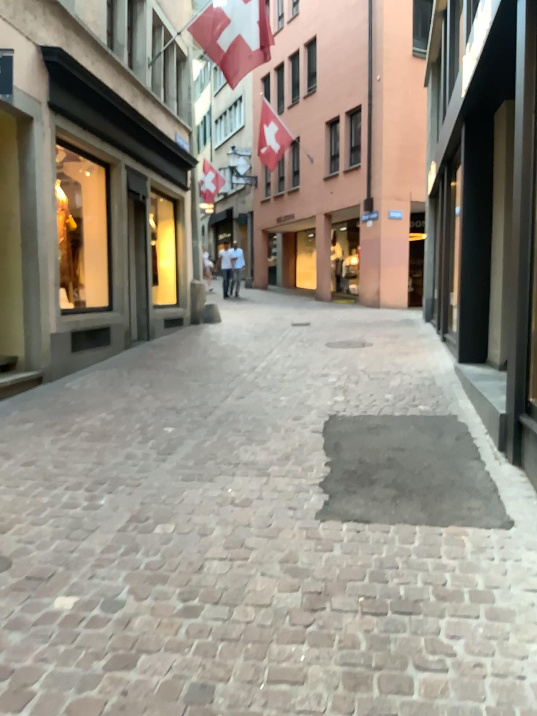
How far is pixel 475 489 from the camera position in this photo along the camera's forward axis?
3.25 meters

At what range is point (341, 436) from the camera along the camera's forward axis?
4.32 m

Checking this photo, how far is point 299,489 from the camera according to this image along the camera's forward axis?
3.35 metres

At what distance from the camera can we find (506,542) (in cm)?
266

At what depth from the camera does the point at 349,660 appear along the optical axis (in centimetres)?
192

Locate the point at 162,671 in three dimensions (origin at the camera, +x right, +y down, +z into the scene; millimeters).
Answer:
(-331, 1011, 1896)

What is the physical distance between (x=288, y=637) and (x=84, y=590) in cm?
87

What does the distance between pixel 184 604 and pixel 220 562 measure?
34 centimetres

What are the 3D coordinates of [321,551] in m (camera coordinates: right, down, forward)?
(0.24, 0.88, 2.65)

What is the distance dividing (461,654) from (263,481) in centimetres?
170

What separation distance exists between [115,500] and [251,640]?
1.46 m

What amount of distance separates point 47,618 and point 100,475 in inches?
56.9

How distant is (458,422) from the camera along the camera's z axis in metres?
4.51

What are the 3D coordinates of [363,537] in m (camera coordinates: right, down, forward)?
(0.44, 0.86, 2.76)

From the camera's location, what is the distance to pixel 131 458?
12.9 feet

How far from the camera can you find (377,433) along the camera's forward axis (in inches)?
172

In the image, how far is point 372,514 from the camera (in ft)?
9.83
